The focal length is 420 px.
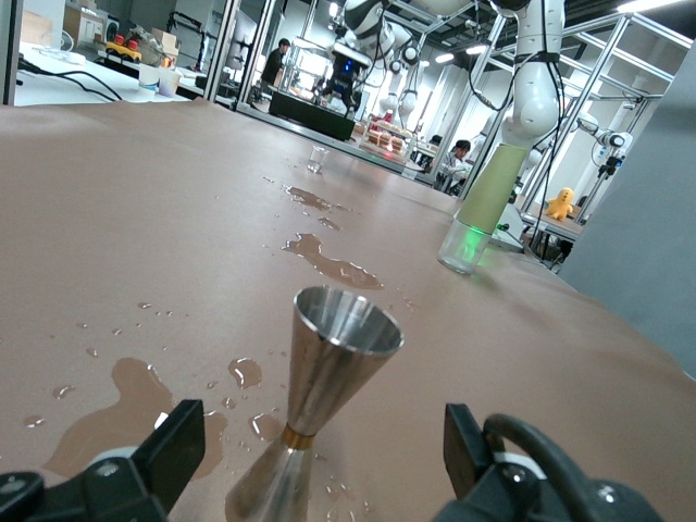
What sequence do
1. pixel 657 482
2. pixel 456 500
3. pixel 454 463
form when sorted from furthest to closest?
pixel 657 482 → pixel 454 463 → pixel 456 500

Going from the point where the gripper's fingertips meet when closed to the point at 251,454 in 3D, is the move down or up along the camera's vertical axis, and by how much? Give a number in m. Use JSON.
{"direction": "down", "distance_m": 0.045}

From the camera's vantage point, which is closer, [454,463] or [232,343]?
[454,463]

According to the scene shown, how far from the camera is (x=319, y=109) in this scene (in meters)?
2.331

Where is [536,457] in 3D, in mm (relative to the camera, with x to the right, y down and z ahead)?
(44, 46, 99)

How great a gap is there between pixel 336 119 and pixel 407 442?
2285 millimetres

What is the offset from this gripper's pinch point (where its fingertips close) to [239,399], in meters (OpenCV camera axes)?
(-0.062, 0.025, 0.110)

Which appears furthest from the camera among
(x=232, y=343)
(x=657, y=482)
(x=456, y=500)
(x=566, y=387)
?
(x=566, y=387)

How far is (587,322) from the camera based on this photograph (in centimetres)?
76.4

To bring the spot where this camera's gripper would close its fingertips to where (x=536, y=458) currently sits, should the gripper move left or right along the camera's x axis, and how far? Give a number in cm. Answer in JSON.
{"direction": "right", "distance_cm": 5.4}

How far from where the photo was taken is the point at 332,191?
99.9cm

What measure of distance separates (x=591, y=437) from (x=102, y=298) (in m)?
0.443

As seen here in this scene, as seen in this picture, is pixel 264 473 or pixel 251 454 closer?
pixel 264 473

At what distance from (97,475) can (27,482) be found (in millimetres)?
14

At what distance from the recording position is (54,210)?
41.3cm

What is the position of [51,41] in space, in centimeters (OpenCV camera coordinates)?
(-109.0, -81.4, 152.3)

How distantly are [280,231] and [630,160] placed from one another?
186.4 cm

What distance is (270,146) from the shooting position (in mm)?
1278

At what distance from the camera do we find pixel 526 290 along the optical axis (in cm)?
81.2

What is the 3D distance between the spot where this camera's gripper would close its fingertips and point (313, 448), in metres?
0.109

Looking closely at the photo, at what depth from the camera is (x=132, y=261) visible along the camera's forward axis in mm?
380

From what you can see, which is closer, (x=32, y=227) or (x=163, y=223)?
(x=32, y=227)

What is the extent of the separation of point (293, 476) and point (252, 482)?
0.024 meters

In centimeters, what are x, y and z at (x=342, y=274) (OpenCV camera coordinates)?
(-1.2, 1.2, 54.0)

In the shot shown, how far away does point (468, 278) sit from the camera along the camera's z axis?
0.743m

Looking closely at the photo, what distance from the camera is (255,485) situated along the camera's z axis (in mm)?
201

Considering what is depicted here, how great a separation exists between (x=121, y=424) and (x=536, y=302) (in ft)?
2.326
